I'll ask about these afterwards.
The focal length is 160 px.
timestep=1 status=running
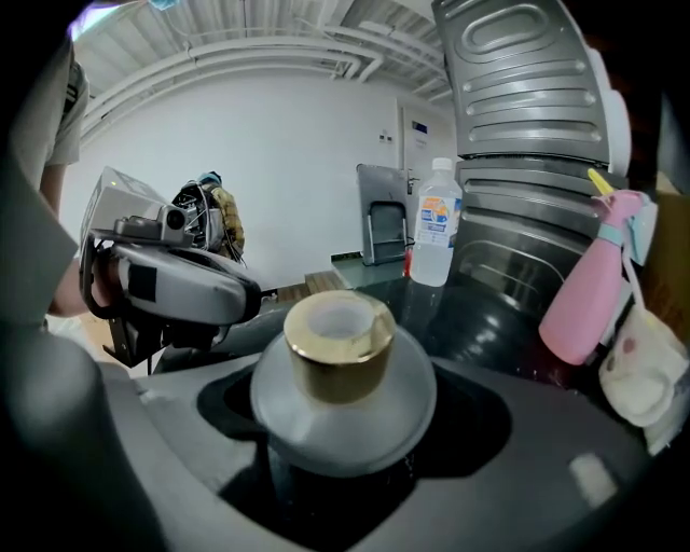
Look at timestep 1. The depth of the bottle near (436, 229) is 8.5 inches.
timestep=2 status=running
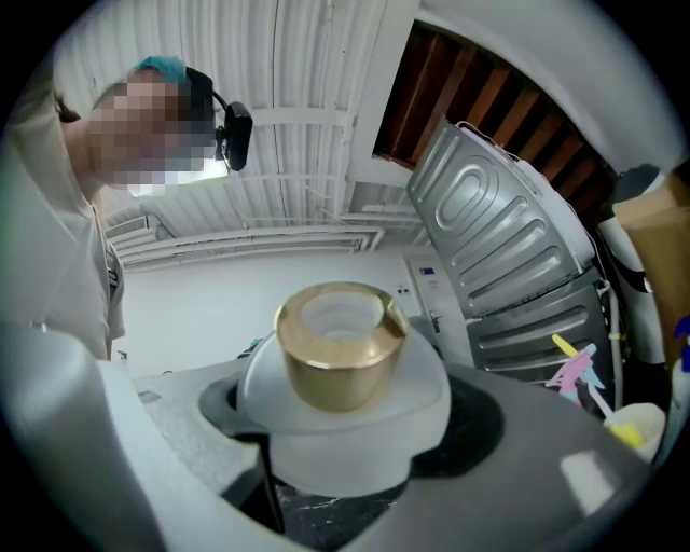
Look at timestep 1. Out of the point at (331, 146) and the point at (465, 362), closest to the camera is the point at (465, 362).
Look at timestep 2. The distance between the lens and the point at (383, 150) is 55.2 inches.
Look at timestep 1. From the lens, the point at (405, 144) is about 67.1 inches away.
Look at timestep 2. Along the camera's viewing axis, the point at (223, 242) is 70.3 inches out.
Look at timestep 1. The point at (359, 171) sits 60.7 inches from the camera.
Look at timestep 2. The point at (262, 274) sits 80.3 inches from the camera.
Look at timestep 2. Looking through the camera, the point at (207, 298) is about 68.6 inches away.
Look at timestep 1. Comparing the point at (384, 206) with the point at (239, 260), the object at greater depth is the point at (384, 206).
